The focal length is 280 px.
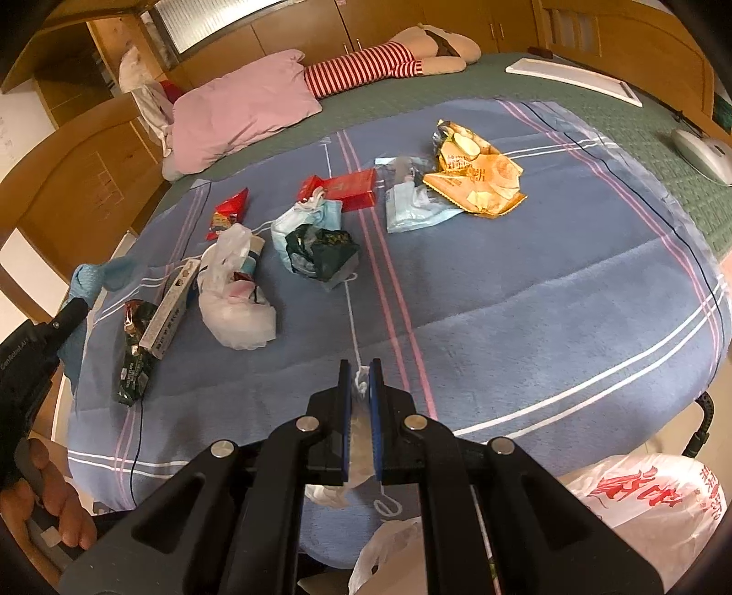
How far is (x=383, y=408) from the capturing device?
8.3cm

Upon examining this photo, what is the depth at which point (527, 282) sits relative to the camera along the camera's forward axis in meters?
0.209

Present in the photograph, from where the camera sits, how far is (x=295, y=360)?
0.761ft

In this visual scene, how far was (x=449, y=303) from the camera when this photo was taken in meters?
0.222

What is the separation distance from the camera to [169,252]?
1.451ft

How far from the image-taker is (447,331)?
208 millimetres

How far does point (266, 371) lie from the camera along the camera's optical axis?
0.233m

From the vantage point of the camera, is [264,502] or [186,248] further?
[186,248]

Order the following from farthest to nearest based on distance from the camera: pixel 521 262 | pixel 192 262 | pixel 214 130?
pixel 214 130, pixel 192 262, pixel 521 262

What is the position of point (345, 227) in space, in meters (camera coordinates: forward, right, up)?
(0.318, -0.020, 0.080)

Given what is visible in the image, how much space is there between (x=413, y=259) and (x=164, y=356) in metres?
0.318

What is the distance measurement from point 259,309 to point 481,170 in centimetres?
25.2

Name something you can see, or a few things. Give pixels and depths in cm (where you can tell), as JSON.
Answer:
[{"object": "pale blue pouch", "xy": [411, 206], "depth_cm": 27.3}, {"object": "red box", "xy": [347, 187], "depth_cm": 33.0}, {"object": "crumpled white bag", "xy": [234, 311], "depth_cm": 21.9}, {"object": "orange wrapper", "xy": [475, 178], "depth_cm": 24.5}, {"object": "white plastic bag", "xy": [649, 499]}, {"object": "red packet", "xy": [228, 212], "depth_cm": 38.6}]

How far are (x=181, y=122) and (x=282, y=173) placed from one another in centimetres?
60.1

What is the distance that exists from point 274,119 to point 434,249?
2.275 ft

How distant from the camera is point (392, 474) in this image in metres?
0.061

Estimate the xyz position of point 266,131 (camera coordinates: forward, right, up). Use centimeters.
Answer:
(67.2, -27.5, 47.2)

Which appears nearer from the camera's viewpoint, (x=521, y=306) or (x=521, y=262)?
(x=521, y=306)
